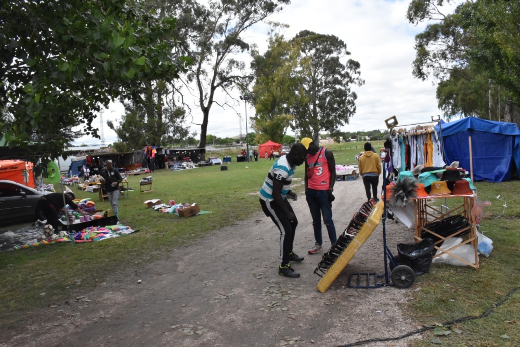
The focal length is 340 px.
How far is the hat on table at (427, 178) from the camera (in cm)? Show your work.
Opposite edges: (417, 178), (438, 172)
Physical span: about 30.7 cm
Span in the image = sqrt((438 - 417)^2 + (178 - 172)^2) = 22 px
Distance from the camera = focal length * physical span / span in the image = 340 * 30.7 / 22 = 474.5 cm
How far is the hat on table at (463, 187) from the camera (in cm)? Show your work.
Opposite edges: (452, 191), (473, 191)
Physical span: about 28.1 cm
Span in the image = 473 - 452 = 21 px
Distance from the camera = focal length * physical span / span in the image = 340 * 28.1 / 21 = 455.0 cm
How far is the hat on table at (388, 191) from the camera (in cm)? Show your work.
Opposite edges: (392, 182), (386, 200)
Physical span: about 26.2 cm
Span in the image = sqrt((392 - 386)^2 + (200 - 182)^2) = 19 px
Distance from the camera = focal length * physical span / span in the image = 340 * 26.2 / 19 = 468.8 cm
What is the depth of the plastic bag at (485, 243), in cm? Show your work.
Opposite edges: (476, 230), (488, 256)
Physical span: about 41.6 cm
Span in the image = sqrt((488 - 476)^2 + (256 - 230)^2) = 29 px
Distance from the camera = focal length * physical span / span in the image = 340 * 41.6 / 29 = 487.7 cm
